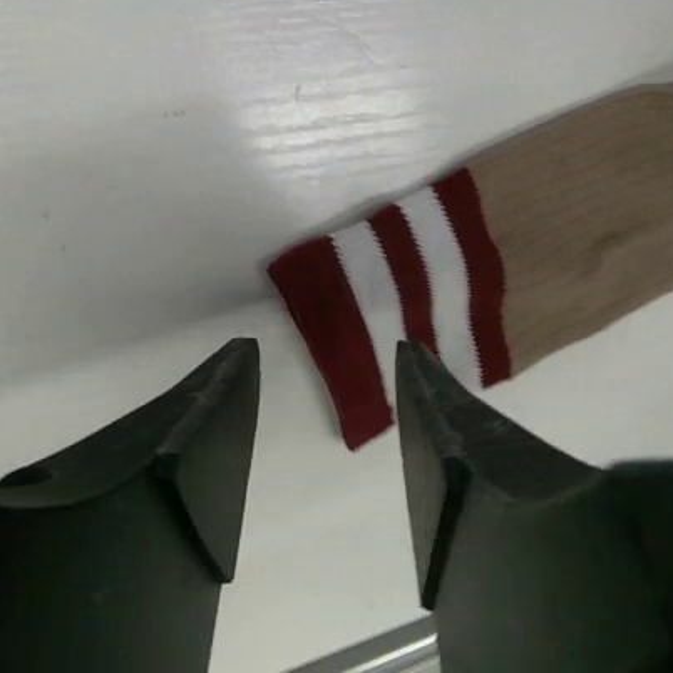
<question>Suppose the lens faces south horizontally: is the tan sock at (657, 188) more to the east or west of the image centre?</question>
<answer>west</answer>
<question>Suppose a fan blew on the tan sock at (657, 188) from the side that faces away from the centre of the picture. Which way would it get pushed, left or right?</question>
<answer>left</answer>
